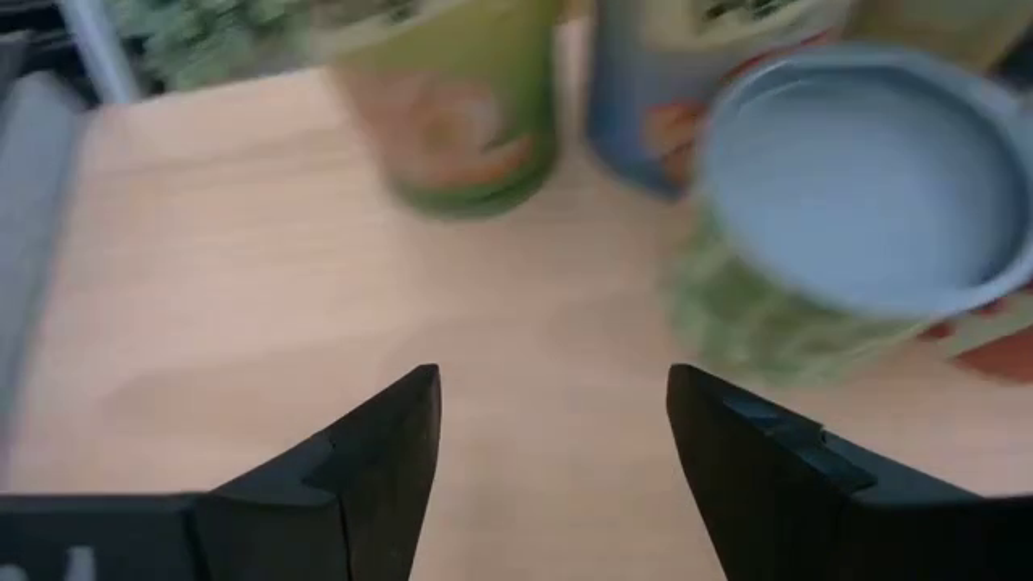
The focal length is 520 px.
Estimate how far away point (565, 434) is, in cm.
14.6
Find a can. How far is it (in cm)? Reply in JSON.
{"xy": [862, 236], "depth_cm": 10.6}
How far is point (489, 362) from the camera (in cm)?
15.7
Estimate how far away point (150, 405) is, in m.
0.162
